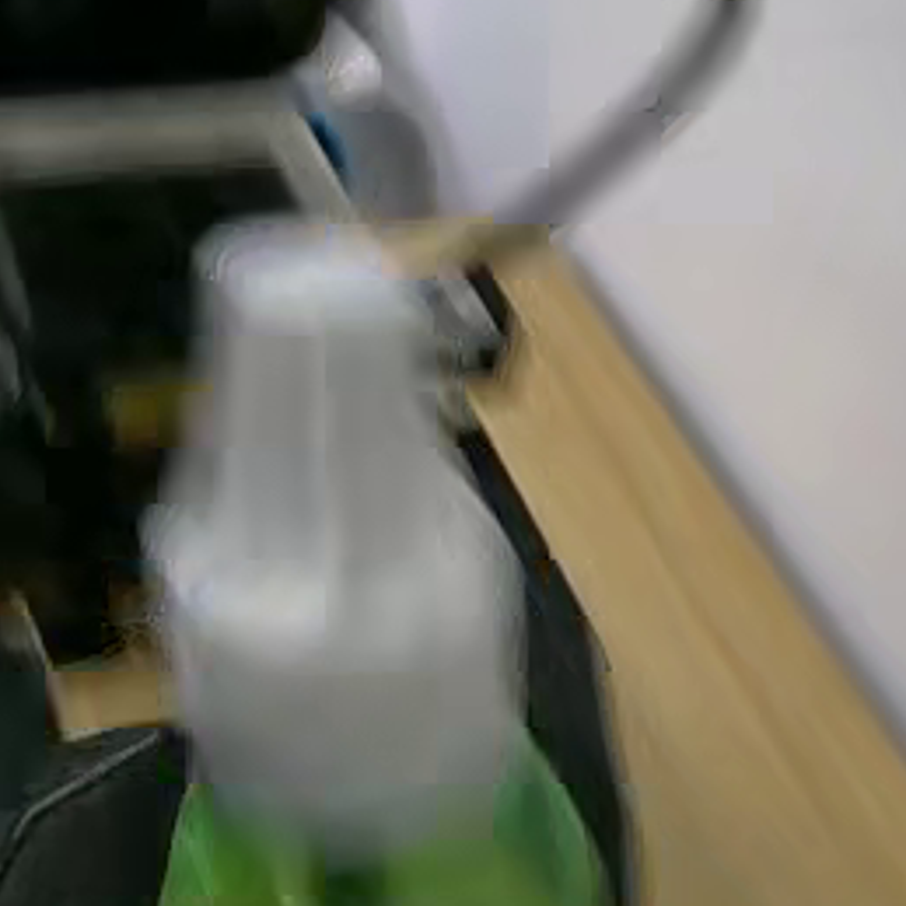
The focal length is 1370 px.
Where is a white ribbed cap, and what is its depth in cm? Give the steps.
Position in the image: (327, 554)
Opposite edges: (155, 568), (481, 504)
Apparent size = √((481 − 155)² + (568 − 504)²) = 332 px
True size ≈ 2.5 cm
Depth = focal length × true size ÷ apparent size = 1370 × 2.5 ÷ 332 = 10.3 cm
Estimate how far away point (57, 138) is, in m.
0.148
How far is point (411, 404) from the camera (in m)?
0.093
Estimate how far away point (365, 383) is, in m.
0.090
